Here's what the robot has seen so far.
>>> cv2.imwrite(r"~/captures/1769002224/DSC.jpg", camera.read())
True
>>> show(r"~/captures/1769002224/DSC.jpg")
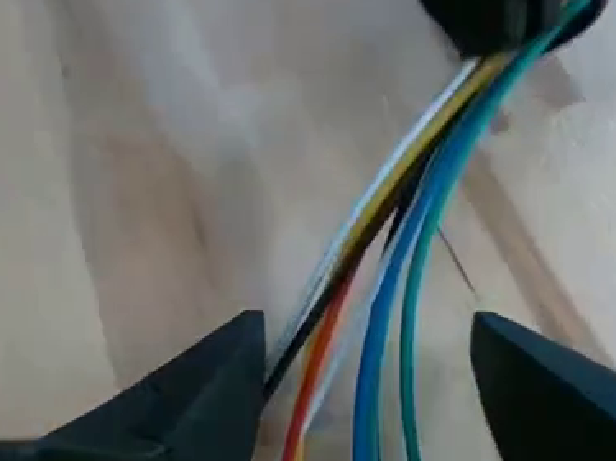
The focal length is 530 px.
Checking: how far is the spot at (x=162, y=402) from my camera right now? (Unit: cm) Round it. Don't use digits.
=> Seven centimetres
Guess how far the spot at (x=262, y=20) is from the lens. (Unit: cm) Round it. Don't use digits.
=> Fifteen centimetres
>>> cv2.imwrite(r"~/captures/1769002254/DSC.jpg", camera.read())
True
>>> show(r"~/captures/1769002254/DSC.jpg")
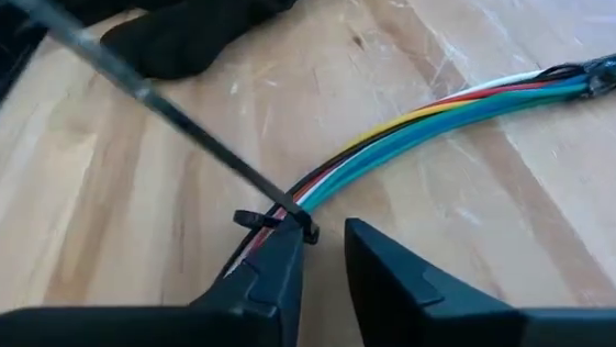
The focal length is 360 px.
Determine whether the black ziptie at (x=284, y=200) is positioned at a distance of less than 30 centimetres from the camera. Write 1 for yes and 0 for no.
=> 1
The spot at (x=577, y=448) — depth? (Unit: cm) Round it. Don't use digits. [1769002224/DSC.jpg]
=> Seven centimetres
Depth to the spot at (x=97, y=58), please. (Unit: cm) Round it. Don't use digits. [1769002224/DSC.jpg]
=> Fifteen centimetres
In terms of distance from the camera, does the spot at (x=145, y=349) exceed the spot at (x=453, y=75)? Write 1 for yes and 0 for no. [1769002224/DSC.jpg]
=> 0
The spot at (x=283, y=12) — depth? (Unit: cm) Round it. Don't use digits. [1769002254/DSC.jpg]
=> Twenty-one centimetres
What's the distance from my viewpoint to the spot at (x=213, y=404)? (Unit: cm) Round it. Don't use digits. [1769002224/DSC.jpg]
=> Seven centimetres
